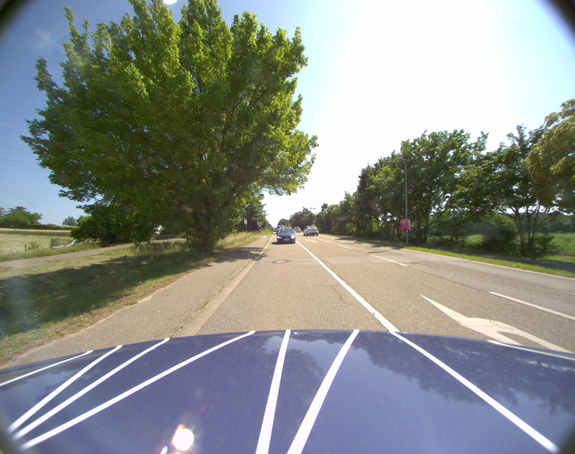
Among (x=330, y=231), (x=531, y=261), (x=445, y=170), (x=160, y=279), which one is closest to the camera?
(x=160, y=279)

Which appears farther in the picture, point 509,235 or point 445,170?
point 445,170

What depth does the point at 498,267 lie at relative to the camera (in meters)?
7.32

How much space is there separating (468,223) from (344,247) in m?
11.0

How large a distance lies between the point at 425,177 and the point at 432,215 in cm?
749

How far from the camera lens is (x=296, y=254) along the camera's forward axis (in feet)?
41.3

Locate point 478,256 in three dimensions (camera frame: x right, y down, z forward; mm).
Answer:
(11472, 1638, 12208)

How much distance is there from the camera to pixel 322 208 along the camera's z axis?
212ft

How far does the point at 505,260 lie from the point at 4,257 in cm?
3975

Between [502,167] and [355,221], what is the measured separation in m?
24.7

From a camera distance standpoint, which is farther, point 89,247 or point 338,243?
point 89,247

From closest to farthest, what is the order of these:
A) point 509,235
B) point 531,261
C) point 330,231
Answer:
1. point 531,261
2. point 509,235
3. point 330,231

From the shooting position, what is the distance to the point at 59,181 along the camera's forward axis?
27.0ft

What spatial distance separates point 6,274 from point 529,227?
111ft

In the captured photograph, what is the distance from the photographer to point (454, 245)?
651 inches

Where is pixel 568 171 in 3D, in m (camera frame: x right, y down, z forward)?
(12.82, -2.66, 9.24)

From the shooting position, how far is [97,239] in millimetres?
28811

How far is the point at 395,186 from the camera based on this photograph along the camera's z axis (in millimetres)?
19345

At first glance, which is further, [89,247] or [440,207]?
[89,247]

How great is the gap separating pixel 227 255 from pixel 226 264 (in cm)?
263

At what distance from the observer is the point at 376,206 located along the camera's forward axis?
2524 cm

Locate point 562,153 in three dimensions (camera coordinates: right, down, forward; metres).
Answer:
(11.93, -3.31, 8.80)

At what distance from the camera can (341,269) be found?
7949mm
